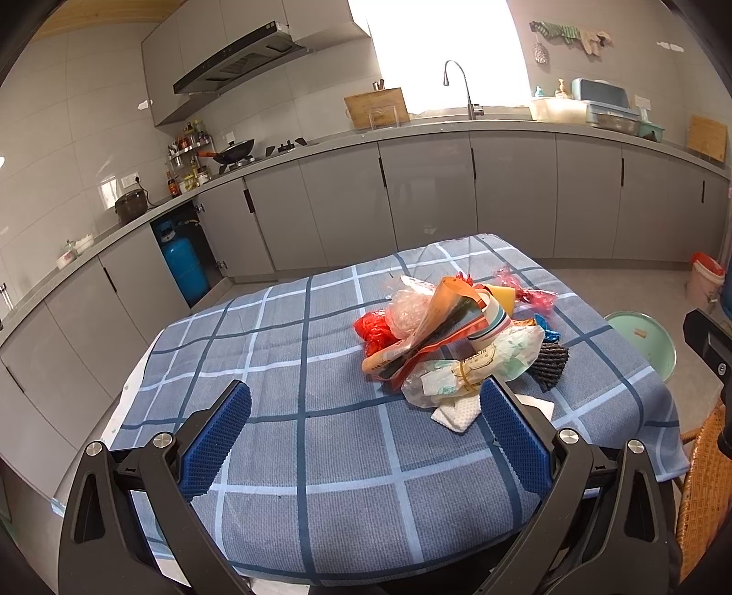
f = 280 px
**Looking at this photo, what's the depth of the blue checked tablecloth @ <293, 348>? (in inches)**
18.1 in

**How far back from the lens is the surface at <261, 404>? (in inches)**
14.5 in

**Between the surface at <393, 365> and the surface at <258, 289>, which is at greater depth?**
The surface at <258, 289>

